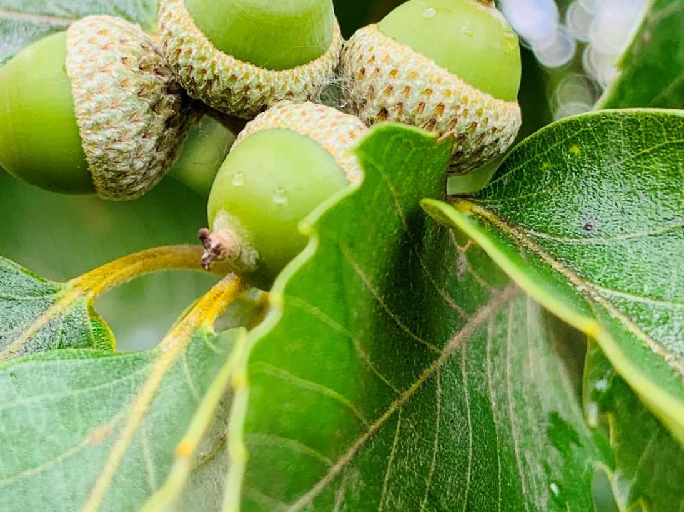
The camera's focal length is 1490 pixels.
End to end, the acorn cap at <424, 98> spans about 0.6 inches.
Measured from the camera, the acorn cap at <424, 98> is 4.9 inches away.
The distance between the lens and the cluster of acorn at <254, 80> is 5.0 inches.
